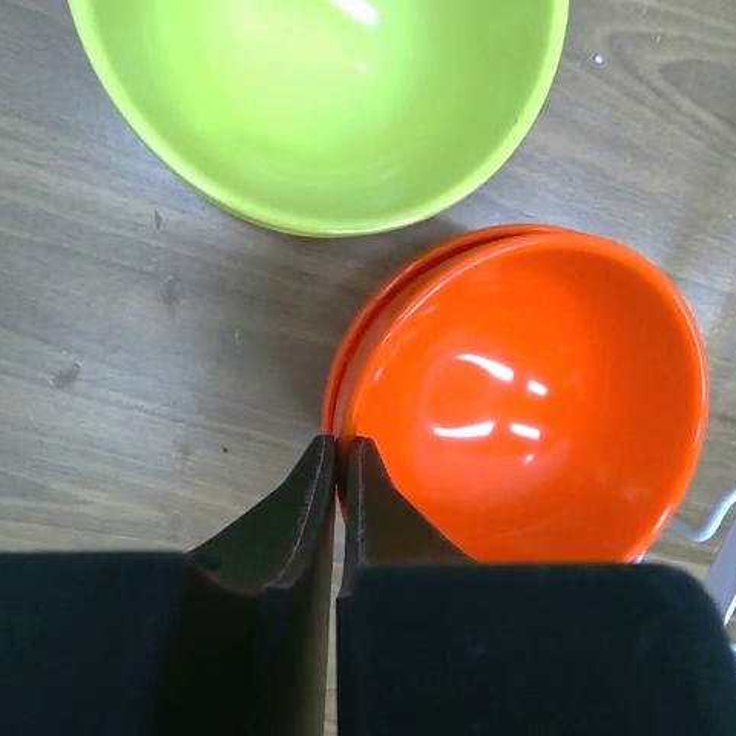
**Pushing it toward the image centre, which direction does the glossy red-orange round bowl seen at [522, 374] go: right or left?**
Left

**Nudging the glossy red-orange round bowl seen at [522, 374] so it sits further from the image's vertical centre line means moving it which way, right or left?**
Right

